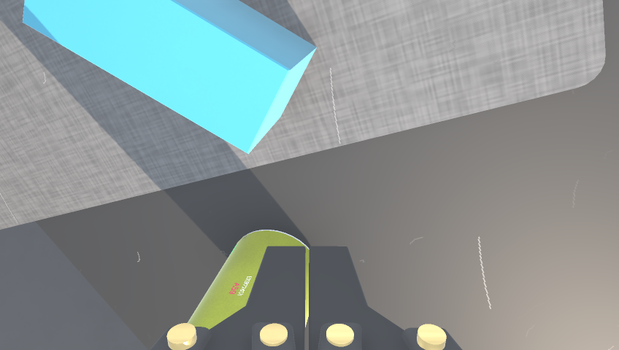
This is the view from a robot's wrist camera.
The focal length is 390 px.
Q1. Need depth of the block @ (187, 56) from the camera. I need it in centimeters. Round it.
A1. Estimated at 14 centimeters.

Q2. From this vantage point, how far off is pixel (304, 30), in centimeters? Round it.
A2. Somewhere near 17 centimeters.

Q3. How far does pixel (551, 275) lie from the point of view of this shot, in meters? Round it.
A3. Around 0.20 meters.

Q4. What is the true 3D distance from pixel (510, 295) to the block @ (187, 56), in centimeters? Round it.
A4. approx 20 centimeters

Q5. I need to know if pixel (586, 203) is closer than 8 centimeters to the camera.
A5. No.

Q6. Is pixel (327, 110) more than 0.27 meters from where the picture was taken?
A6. No.

